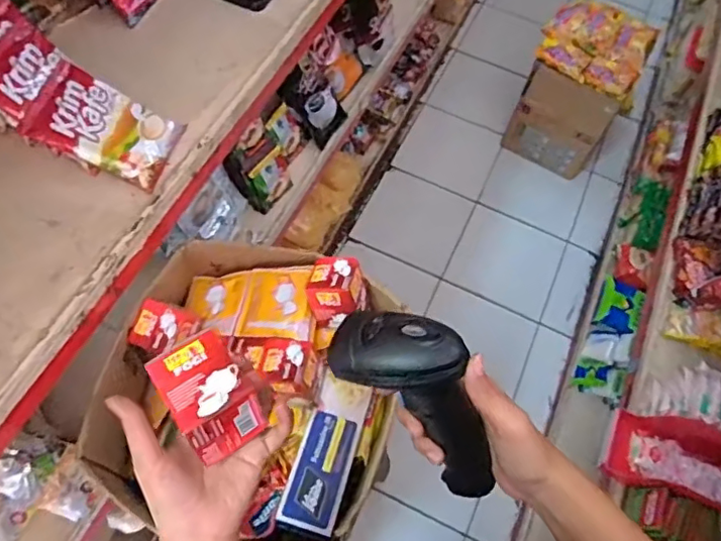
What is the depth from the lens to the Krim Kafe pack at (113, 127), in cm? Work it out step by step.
Edges: (47, 100), (166, 164)
Actual size parallel to the image plane ≈ 15.6 cm
Size in the image = √((166 − 47)² + (164 − 100)²) = 135 px
Focal length ≈ 570 px
Distance from the camera = focal length × actual size / size in the image = 570 × 15.6 / 135 = 65.9 cm
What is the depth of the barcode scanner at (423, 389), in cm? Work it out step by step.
Edges: (338, 325), (495, 484)
Actual size parallel to the image plane ≈ 16.0 cm
Size in the image = √((495 − 338)² + (484 − 325)²) = 223 px
Distance from the camera = focal length × actual size / size in the image = 570 × 16.0 / 223 = 40.9 cm
